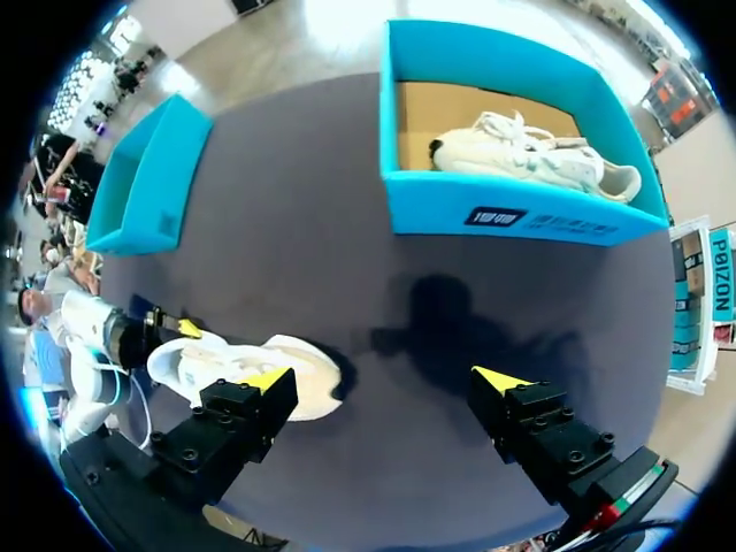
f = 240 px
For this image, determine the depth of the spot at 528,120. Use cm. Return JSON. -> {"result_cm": 29.0}
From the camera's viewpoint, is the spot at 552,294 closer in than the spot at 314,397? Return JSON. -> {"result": false}
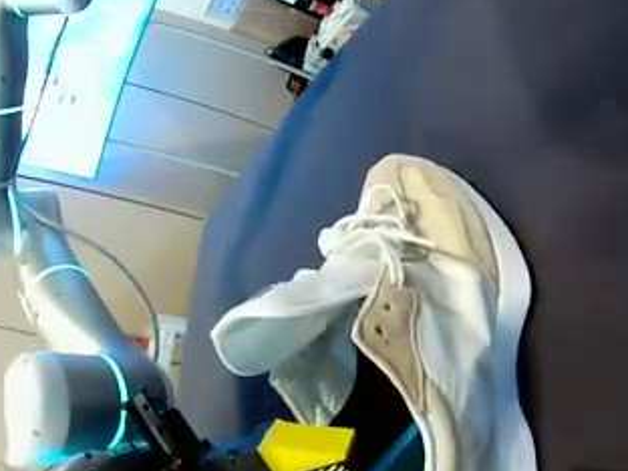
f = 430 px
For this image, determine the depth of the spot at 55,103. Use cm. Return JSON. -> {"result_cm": 169.9}
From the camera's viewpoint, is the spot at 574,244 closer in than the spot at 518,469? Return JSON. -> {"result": false}
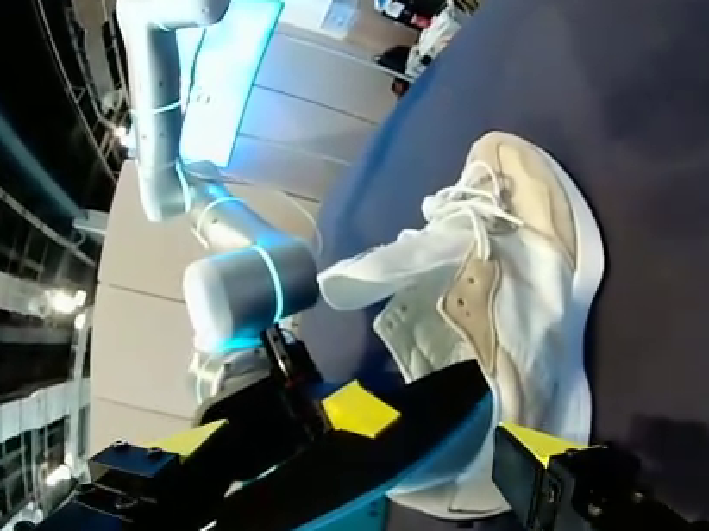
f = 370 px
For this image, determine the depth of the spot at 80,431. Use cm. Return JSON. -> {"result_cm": 503.4}
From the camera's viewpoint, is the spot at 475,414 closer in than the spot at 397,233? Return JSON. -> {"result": true}
